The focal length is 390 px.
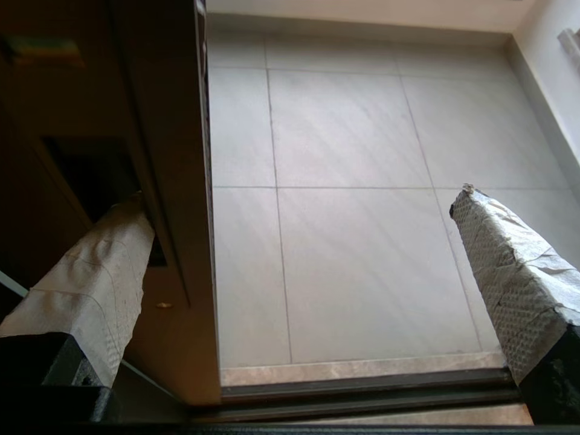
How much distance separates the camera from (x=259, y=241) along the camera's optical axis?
1.280m

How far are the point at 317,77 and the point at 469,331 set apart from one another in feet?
3.672

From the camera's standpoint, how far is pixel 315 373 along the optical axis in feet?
3.637

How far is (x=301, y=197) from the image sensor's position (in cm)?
137.9

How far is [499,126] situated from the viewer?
169.3 cm

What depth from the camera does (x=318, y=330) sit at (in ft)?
3.866

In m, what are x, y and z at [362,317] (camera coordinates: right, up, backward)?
(0.222, -0.311, -1.217)

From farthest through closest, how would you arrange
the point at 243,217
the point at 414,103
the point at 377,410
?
the point at 414,103 → the point at 243,217 → the point at 377,410

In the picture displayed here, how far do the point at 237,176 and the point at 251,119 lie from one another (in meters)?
0.261

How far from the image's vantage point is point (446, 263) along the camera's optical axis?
1.349m

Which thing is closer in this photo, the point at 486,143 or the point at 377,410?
the point at 377,410

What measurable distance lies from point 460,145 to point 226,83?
971mm

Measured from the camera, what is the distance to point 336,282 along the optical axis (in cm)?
125.6

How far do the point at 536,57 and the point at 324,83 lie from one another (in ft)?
3.125

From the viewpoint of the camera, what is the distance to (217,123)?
1459 millimetres

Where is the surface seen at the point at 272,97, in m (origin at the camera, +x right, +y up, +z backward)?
(-0.072, 0.472, -1.563)

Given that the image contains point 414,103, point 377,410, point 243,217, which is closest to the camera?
point 377,410

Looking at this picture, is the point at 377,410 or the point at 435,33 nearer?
the point at 377,410

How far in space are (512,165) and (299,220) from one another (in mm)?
921

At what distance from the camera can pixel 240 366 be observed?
109.7 cm

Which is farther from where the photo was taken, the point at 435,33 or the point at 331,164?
the point at 435,33

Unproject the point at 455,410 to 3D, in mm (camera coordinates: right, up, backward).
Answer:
(458, -537, -1094)

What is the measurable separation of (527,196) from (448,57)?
74.6cm
